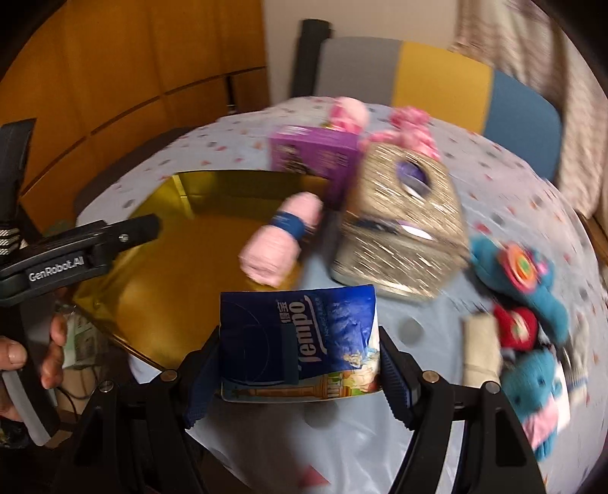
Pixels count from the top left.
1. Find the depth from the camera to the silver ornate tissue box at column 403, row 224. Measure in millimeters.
167
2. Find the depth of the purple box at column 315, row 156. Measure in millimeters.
272
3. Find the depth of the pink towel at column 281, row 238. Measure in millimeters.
243
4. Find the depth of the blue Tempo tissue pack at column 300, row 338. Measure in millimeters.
96
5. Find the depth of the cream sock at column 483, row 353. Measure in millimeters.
171
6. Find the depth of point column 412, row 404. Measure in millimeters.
62
